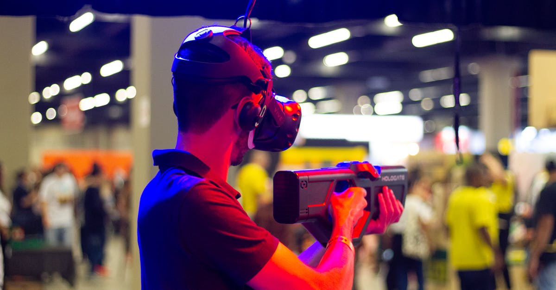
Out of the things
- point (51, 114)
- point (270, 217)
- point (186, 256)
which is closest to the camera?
point (186, 256)

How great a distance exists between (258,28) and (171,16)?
25.5ft

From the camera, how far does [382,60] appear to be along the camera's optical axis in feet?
50.3

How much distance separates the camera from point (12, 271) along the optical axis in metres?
6.42

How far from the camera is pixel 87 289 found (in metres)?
8.27

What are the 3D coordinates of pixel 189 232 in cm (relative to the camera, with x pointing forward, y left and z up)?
(106, 16, -15)

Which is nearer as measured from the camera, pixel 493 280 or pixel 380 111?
pixel 493 280

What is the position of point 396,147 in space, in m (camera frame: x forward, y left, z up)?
(15.82, -3.12, -0.07)

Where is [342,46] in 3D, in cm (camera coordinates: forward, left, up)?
(1333, -143, 219)

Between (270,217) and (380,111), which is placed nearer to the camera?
(270,217)

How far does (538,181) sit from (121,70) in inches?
444

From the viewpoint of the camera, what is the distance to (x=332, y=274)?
3.63 feet

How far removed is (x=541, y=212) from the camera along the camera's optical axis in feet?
15.6

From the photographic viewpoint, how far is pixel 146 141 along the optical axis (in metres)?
4.04

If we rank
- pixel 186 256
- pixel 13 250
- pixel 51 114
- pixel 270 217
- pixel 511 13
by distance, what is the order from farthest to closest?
pixel 51 114 → pixel 13 250 → pixel 270 217 → pixel 511 13 → pixel 186 256

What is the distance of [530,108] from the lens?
8281 mm

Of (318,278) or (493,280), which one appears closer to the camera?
(318,278)

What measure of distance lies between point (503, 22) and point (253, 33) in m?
6.92

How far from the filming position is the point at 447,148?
20.7m

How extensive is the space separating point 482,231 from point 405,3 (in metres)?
3.35

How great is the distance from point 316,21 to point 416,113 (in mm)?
28466

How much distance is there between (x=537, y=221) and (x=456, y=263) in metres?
0.81

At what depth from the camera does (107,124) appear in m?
29.4
